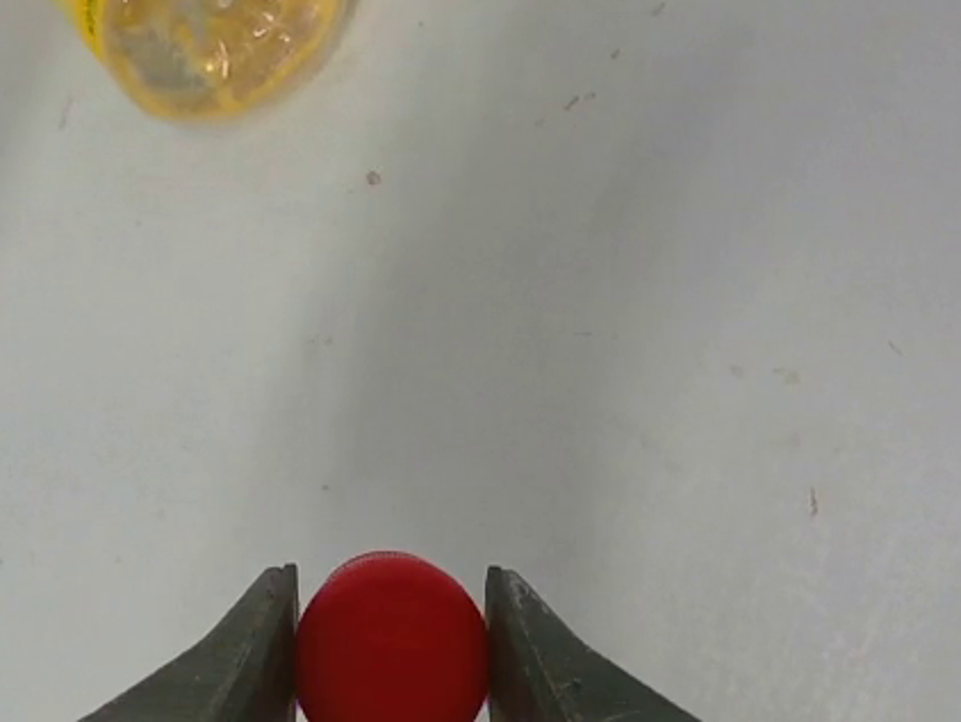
To tow the yellow bottle at (206, 23) over to the red cap at (395, 634), which way should the robot drag it, left or right?
Right.
After img = np.fliplr(img), which side of the yellow bottle at (206, 23) is the red cap at (395, 634) on, left or right?
Left.
Which has less clearance from the photo's bottom edge, the yellow bottle at (206, 23) or the red cap at (395, 634)?
The red cap.
